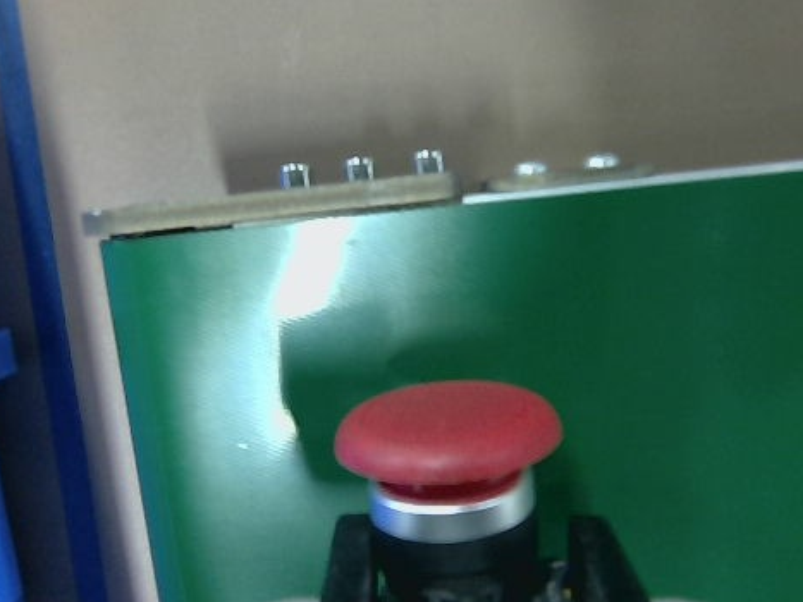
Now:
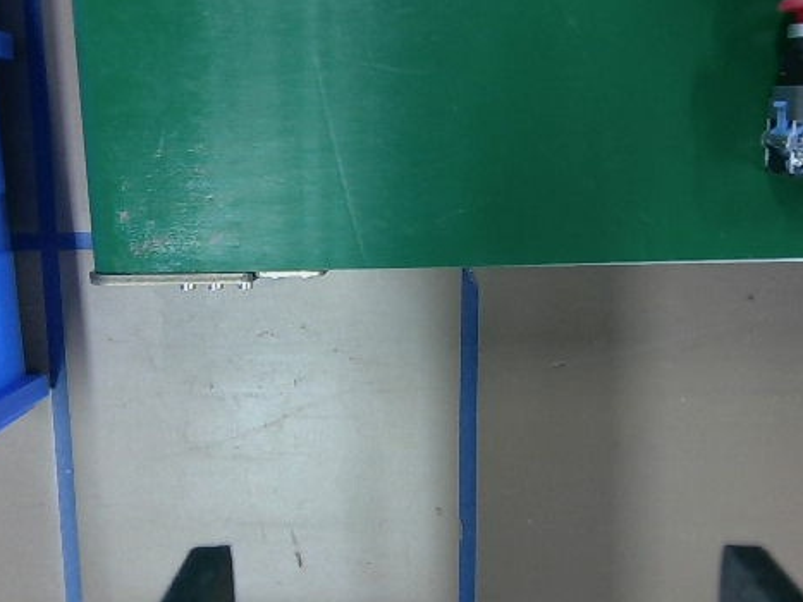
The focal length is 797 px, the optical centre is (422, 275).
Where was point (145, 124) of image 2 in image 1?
[286, 575]
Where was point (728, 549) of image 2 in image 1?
on the gripper
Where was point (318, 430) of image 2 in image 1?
out of view
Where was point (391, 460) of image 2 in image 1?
out of view
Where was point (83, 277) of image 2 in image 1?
out of view
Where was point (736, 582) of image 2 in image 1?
on the gripper
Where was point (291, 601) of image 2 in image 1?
out of view
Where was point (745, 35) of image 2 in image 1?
out of view
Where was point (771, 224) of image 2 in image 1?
out of view
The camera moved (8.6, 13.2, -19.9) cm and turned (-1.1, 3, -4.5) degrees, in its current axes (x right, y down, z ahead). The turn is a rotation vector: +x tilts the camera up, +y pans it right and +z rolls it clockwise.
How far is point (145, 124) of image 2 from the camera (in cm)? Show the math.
In image 1: (286, 575)
Lens distortion: small
Corrected for the turn = (286, 575) rotated by (1.1, -3, 4.5) degrees = (221, 548)
Parallax in y = 548 - 124 = 424 px
Pixels from centre = 548 - 275 = 273 px
Depth = (focal length × move down - pixels from centre × move ahead) / parallax = (797 × 13.2 - 273 × (-19.9)) / 424 = (10520.4 - (-5432.7)) / 424 = 15953.1 / 424 = 37.6 cm
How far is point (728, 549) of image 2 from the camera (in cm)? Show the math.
In image 1: it moves with the camera, so can't triangulate
Depth by eye ≈ 14.3 cm
